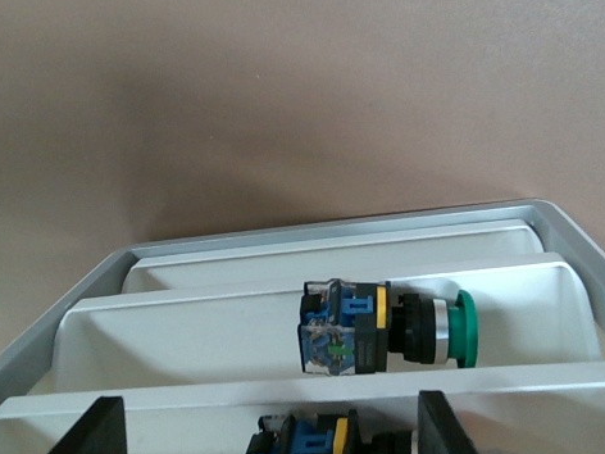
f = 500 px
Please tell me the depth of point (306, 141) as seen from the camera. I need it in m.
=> About 0.303 metres
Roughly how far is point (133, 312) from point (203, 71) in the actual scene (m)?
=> About 0.145 metres
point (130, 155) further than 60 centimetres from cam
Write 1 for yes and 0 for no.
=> 0
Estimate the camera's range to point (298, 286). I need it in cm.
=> About 23.5 centimetres
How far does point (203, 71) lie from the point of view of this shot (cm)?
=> About 29.4 centimetres
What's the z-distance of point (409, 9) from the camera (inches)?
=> About 10.4 inches
